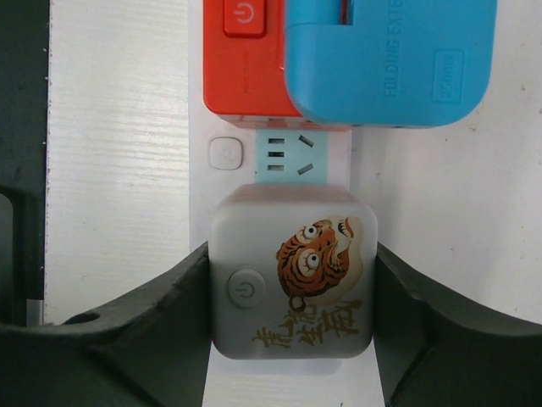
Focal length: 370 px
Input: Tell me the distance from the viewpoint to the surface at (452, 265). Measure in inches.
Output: Approx. 8.0 inches
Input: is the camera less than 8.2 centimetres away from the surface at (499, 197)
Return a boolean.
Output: False
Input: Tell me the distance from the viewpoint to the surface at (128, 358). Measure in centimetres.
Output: Approx. 7.0 centimetres
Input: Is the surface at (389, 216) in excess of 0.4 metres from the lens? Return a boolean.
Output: False
